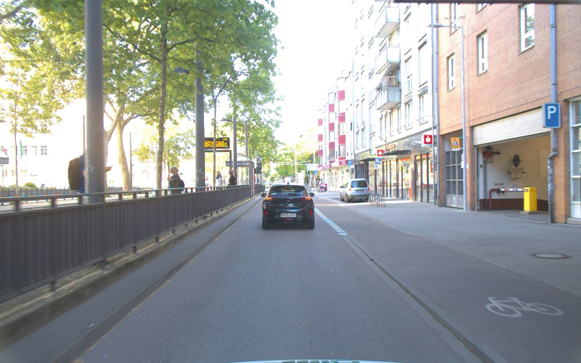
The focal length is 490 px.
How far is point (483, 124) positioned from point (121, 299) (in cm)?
1990

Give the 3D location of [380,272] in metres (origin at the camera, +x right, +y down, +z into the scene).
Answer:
(1.48, 1.56, 8.54)

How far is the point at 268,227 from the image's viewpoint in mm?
15294

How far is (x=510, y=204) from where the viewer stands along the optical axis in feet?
79.0

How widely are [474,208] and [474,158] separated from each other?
233 cm

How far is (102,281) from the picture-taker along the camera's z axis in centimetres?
602

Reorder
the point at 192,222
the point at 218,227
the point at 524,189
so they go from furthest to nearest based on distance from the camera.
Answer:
the point at 524,189 > the point at 218,227 > the point at 192,222

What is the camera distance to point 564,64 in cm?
1602

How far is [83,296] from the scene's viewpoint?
213 inches

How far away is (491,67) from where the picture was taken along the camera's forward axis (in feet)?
69.9

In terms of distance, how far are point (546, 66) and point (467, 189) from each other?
25.9 ft

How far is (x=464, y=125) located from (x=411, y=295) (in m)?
18.5

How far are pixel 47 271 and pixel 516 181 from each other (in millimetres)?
23478

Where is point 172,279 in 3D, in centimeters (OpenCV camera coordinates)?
(-191, 149, 760)

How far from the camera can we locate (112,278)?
20.7 feet

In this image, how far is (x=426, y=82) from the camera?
99.6 feet

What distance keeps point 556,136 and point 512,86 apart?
152 inches

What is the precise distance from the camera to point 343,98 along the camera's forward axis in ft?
209

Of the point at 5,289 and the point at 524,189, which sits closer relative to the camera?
the point at 5,289

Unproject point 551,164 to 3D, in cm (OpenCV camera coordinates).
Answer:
(871, -45, 1664)

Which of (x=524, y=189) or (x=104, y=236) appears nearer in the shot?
(x=104, y=236)

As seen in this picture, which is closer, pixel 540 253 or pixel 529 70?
pixel 540 253

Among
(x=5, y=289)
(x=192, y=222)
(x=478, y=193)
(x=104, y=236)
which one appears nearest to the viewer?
(x=5, y=289)
